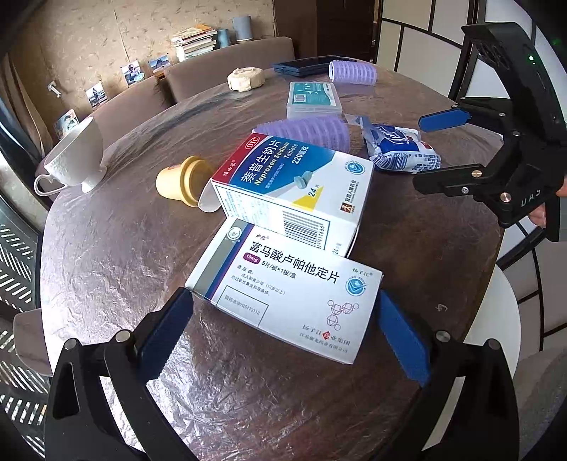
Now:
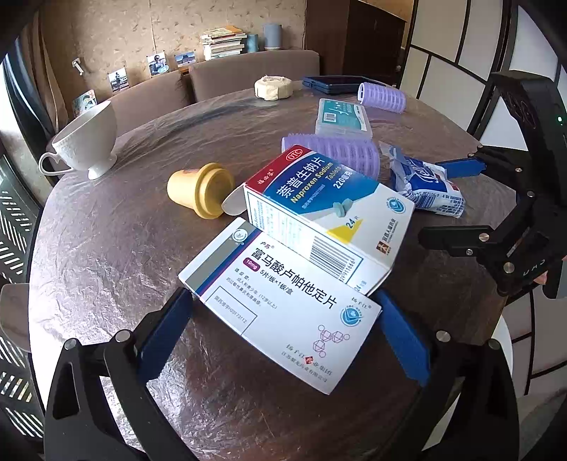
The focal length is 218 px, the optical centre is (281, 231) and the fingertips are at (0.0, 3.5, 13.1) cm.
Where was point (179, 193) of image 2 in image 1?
[166, 188]
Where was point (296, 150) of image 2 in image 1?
[254, 138]
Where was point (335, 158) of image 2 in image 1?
[302, 136]
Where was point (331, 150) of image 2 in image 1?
[300, 130]
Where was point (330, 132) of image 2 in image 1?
[300, 112]
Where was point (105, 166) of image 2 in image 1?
[97, 178]
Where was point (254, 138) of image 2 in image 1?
[232, 128]
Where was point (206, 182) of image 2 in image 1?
[188, 173]
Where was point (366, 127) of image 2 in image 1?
[335, 102]
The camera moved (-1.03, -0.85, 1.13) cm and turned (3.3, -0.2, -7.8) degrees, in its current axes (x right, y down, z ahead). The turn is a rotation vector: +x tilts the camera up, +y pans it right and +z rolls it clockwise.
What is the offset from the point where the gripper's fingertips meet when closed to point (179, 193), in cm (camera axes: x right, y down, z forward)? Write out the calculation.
Same point in image 1: (166, 188)
Lens distortion: too large to triangulate
Depth by eye ≈ 12.2 cm
Right of the camera ≈ -6.3 cm
Down from the camera ≈ -2.4 cm
Offset = (right, down, depth) − fingertips = (-6.3, -2.4, 12.2) − (0.0, 3.5, 13.1) = (-6.3, -5.9, -0.9) cm
Between the fingers? no
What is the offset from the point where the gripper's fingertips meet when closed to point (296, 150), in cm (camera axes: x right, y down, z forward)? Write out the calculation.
Same point in image 1: (254, 138)
Lens distortion: too large to triangulate
Depth by eye ≈ 11.1 cm
Right of the camera ≈ 0.8 cm
Down from the camera ≈ -4.4 cm
Offset = (right, down, depth) − fingertips = (0.8, -4.4, 11.1) − (0.0, 3.5, 13.1) = (0.8, -7.9, -2.0) cm
Between the fingers? no
